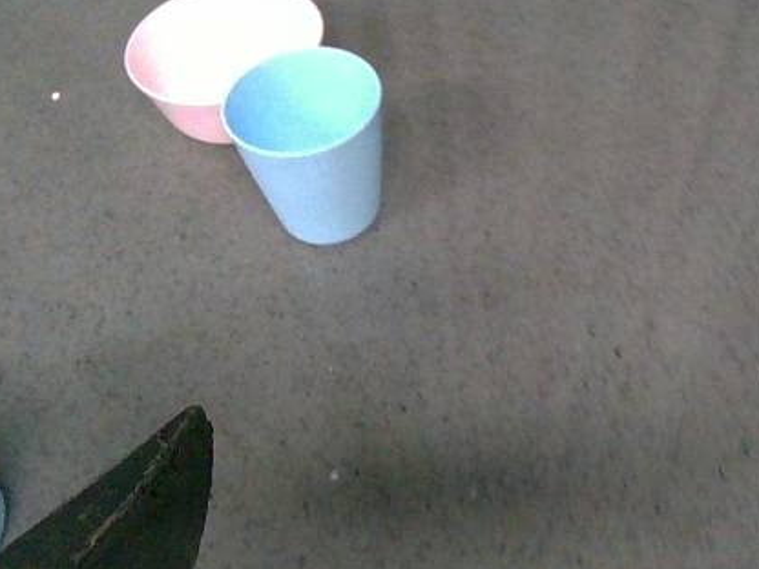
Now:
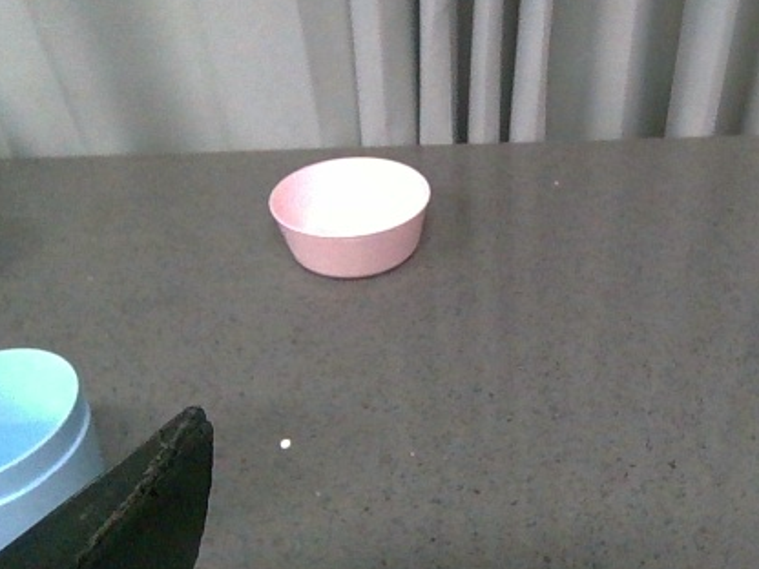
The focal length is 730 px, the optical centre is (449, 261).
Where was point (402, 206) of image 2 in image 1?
[291, 43]
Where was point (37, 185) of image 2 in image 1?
out of view
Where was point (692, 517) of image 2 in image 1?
[638, 414]
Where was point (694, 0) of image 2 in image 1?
out of view
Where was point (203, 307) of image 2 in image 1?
[71, 199]
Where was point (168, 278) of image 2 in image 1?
[25, 162]
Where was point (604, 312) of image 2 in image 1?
[540, 161]
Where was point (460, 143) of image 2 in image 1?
out of view
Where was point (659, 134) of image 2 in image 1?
out of view
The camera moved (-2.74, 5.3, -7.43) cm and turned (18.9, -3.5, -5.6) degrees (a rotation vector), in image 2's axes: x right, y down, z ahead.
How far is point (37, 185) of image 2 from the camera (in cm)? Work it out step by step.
In image 1: out of view, so can't triangulate
Depth ≈ 65.6 cm
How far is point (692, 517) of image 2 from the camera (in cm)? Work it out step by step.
In image 1: (638, 414)
Lens distortion: small
Corrected for the turn = (638, 414) rotated by (-18.9, 3.5, 5.6) degrees = (686, 726)
Disparity in y = 726 − 517 = 209 px
Pixels from centre = 726 − 261 = 465 px
Depth = (focal length × move down − pixels from centre × move ahead) / disparity = (730 × 5.3 − 465 × (-7.43)) / 209 = (3869 − (-3454.95)) / 209 = 7323.95 / 209 = 35.0 cm
